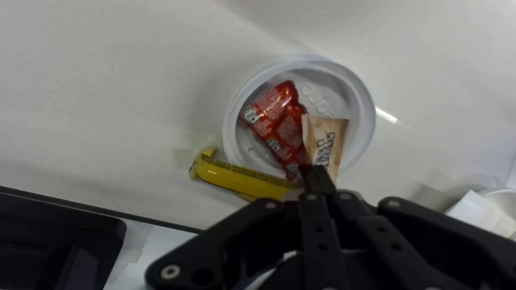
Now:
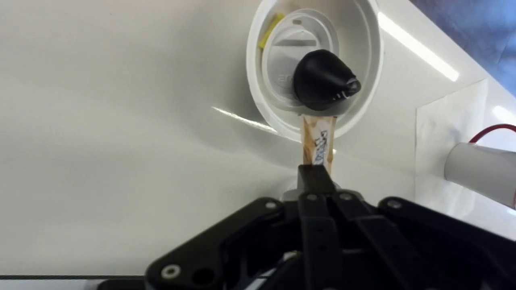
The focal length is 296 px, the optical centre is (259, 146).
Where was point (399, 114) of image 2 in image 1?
out of view
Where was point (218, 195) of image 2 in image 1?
[95, 42]
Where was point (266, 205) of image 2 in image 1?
on the gripper
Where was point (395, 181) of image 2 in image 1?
[485, 123]
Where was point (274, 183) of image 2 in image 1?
[231, 52]
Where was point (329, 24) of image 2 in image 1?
out of view
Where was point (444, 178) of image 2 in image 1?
out of view
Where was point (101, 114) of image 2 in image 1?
out of view
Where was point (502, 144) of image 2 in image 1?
out of view
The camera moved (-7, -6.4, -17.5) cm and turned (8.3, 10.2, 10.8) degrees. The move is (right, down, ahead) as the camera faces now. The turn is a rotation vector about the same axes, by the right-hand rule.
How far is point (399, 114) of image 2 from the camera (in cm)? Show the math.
Same point in image 1: out of view, so can't triangulate
Estimated depth: about 41.1 cm
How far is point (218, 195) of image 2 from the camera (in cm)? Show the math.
Same point in image 1: (95, 42)
Lens distortion: small
With the camera's turn undone = (95, 42) rotated by (-8.3, -10.2, -10.8) degrees = (10, 118)
Shift in x = 10 - 218 = -208 px
Pixels from centre = 10 - 259 = -249 px
Depth = (focal length * move right - pixels from centre * move ahead) / shift = (296 * (-7) - (-249) * (-17.5)) / (-208) = (-2072 - 4357.5) / (-208) = -6429.5 / (-208) = 30.9 cm
